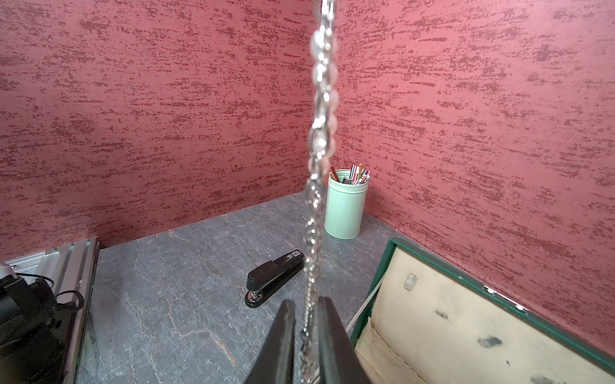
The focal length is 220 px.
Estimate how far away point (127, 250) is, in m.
0.528
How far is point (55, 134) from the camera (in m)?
0.460
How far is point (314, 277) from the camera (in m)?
0.089
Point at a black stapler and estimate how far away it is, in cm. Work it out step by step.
Position in the image: (274, 277)
Endpoints: (244, 298), (299, 250)
Span in pixels = sqrt((299 - 244)**2 + (298 - 250)**2) = 73 px
True span ~ 14.7 cm
Distance from the camera = focal length * true span / span in pixels = 220 * 14.7 / 73 = 44.3 cm
